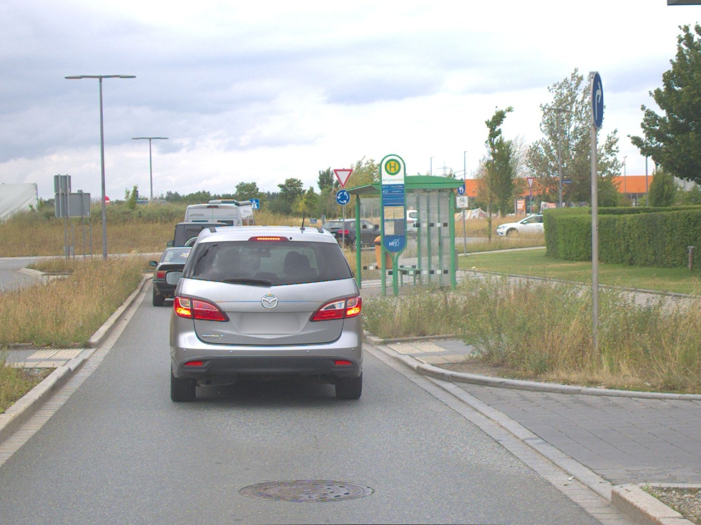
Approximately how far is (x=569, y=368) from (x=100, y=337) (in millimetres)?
7590

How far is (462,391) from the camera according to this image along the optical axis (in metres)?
14.3

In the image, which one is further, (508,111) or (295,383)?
(508,111)

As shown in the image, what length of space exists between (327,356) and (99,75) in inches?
1713

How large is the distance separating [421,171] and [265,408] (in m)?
18.5

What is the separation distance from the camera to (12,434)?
10862 millimetres

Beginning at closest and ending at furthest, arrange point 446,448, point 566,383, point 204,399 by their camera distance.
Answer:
point 446,448
point 204,399
point 566,383

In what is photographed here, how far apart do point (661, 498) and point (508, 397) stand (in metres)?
5.67

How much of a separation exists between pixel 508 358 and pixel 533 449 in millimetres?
5540

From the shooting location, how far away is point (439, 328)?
20946mm

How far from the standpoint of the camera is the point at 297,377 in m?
12.7

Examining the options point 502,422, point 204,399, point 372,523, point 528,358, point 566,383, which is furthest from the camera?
point 528,358

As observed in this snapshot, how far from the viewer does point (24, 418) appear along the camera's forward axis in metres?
11.6

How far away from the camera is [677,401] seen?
1281 centimetres

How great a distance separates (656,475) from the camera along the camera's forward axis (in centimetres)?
923

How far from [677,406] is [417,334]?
8.51 metres

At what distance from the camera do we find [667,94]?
3354cm

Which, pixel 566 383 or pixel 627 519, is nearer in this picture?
pixel 627 519

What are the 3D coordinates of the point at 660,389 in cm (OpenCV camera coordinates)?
(290, 118, 1400)

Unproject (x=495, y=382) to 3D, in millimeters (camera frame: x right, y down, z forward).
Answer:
(1401, 1151, 14507)

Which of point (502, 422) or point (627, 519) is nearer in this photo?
point (627, 519)

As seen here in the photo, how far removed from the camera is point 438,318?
2113 centimetres

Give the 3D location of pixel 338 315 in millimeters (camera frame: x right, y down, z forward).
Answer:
(-105, 449, 12714)
